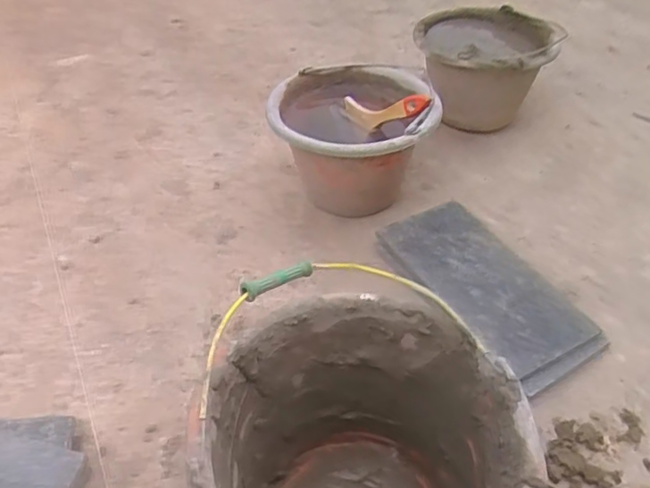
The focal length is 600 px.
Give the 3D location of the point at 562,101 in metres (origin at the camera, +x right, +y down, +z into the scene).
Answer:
(0.478, -0.286, 1.214)

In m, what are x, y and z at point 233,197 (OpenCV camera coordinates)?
(-0.150, -0.077, 0.994)

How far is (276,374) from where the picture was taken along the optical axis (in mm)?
590

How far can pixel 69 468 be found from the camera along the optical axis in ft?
1.808

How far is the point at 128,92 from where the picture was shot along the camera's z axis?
118.9 cm

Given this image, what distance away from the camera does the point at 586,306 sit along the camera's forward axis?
0.832 m

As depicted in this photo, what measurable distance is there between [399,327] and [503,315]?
10.24 inches

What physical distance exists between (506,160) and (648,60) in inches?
21.92

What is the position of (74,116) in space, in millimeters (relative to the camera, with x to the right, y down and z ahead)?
(-487, -248, 1176)

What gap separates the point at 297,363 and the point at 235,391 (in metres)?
0.082

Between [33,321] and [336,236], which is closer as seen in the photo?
[33,321]

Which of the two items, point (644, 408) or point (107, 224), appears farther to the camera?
point (107, 224)

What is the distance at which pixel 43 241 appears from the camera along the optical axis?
91.9 centimetres

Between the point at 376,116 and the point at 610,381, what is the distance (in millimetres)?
490

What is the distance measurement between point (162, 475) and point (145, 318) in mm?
227

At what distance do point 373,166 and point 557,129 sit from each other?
0.471m

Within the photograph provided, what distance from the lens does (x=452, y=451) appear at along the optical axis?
0.583m

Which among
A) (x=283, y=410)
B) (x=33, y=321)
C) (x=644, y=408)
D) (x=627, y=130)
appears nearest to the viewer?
(x=283, y=410)

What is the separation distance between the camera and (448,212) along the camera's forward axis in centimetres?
92.5

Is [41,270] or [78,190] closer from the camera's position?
[41,270]

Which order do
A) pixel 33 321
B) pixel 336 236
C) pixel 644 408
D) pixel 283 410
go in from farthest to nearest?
1. pixel 336 236
2. pixel 33 321
3. pixel 644 408
4. pixel 283 410

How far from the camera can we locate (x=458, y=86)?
1.028 meters

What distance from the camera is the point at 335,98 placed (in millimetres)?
999
